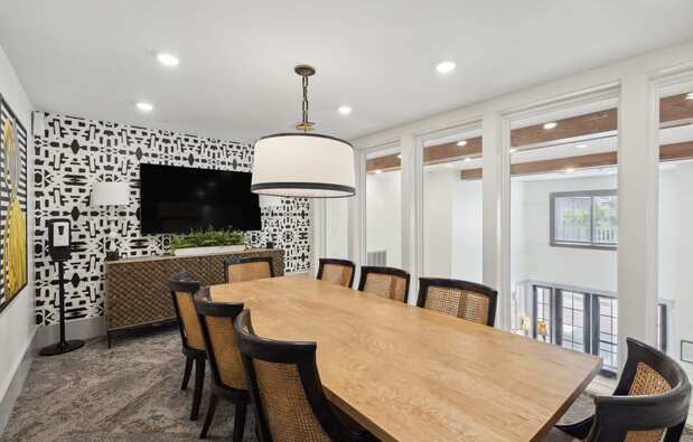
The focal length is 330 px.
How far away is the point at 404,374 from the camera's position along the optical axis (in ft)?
4.07

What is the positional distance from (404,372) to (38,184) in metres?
4.19

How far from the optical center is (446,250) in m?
3.89

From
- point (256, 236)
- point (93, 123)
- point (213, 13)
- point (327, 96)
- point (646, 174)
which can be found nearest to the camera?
point (213, 13)

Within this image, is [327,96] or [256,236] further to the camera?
[256,236]

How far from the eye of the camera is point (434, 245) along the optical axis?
3999 mm

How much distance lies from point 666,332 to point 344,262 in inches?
97.5

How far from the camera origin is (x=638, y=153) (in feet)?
7.57

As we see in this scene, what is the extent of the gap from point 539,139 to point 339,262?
2196 millimetres

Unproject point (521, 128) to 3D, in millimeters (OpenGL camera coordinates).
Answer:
(1658, 883, -3130)

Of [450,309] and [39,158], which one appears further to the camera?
[39,158]

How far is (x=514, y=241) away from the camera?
127 inches

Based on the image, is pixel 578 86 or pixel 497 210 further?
pixel 497 210

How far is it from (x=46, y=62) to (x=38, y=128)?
1431 mm

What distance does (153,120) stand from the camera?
12.4ft

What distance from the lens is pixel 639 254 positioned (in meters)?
2.31

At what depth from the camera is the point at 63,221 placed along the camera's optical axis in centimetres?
331

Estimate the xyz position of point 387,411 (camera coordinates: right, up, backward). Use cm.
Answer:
(12, -57, -100)

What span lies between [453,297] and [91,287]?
3.97 metres

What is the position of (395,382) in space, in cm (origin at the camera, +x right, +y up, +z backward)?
(18, -57, -118)

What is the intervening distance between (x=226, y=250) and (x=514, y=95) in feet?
12.2

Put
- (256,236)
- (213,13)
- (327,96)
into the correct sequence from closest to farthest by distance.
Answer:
(213,13) < (327,96) < (256,236)

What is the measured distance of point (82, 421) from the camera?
7.29 feet
